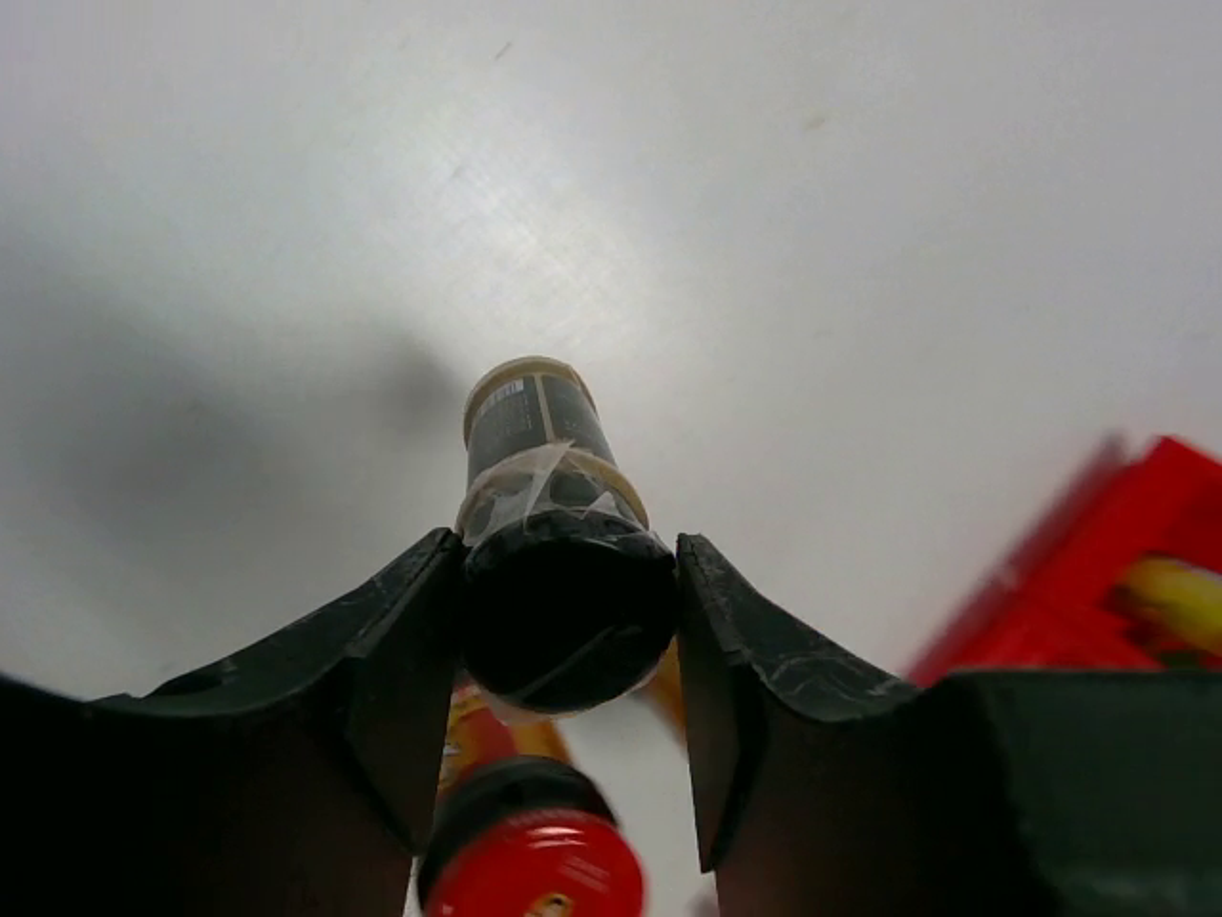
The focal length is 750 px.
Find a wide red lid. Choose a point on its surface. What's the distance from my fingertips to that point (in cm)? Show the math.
Where the fingertips would meet: pixel (569, 550), depth ~ 14.9 cm
Wide red lid: pixel (548, 860), depth ~ 20.2 cm
Ahead = object depth - fingertip depth = 20.2 - 14.9 = 5.3 cm
Right of the fingertips ~ -0.8 cm
Down from the fingertips ~ 9.0 cm
Total distance = sqrt(ahead**2 + right**2 + down**2) = sqrt(5.3**2 + (-0.8)**2 + 9.0**2) = 10.5 cm
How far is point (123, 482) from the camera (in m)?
0.269
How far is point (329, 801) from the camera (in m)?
0.075
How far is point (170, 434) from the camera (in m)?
0.270
